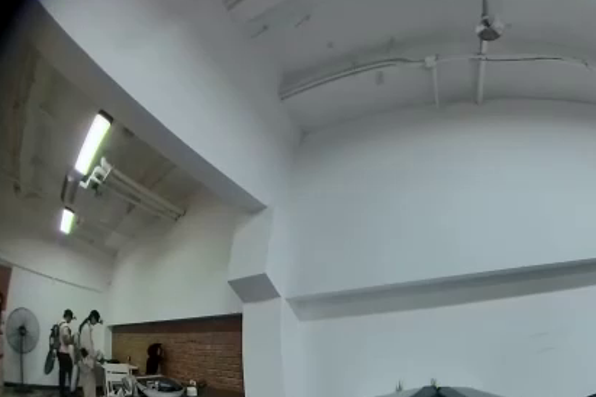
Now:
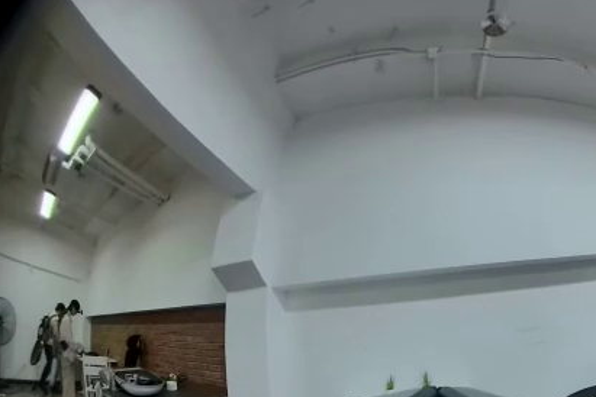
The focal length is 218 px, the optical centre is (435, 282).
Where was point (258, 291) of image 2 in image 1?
[273, 302]
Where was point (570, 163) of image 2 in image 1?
[576, 163]
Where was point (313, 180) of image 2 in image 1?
[322, 193]
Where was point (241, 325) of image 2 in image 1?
[257, 334]
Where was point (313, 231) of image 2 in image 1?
[324, 243]
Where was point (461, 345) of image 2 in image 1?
[469, 351]
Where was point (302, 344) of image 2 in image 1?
[316, 351]
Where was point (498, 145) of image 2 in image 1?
[501, 149]
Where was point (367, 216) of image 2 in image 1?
[374, 227]
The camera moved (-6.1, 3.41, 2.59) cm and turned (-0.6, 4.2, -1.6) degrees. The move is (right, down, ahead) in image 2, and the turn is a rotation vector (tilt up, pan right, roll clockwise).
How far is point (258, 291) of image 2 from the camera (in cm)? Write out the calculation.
Same point in image 1: (273, 302)
Lens distortion: too large to triangulate
Depth ≈ 123.8 cm
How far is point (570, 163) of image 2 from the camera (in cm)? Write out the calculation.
Same point in image 1: (576, 163)
Lens distortion: too large to triangulate
Depth ≈ 148.4 cm
